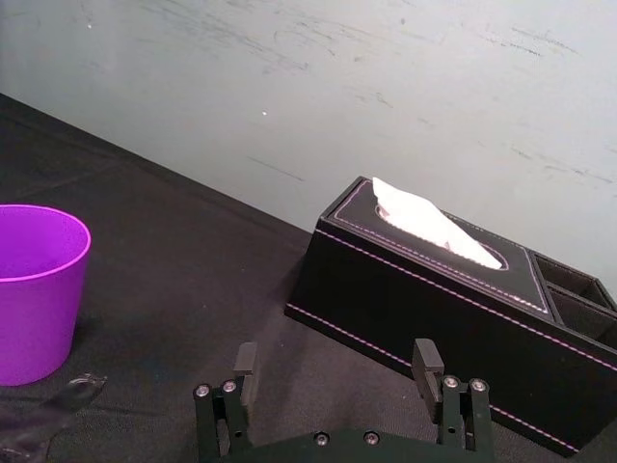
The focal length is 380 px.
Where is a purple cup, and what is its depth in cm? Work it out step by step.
Pixel: (43, 240)
Endpoints: (45, 207), (45, 376)
Apparent span = 376 - 207 = 169 px
Actual span ≈ 9.3 cm
Distance from the camera = focal length × actual span / apparent span = 380 × 9.3 / 169 = 20.9 cm
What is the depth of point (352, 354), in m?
0.301
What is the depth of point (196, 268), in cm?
33.1
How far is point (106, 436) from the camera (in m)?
0.196
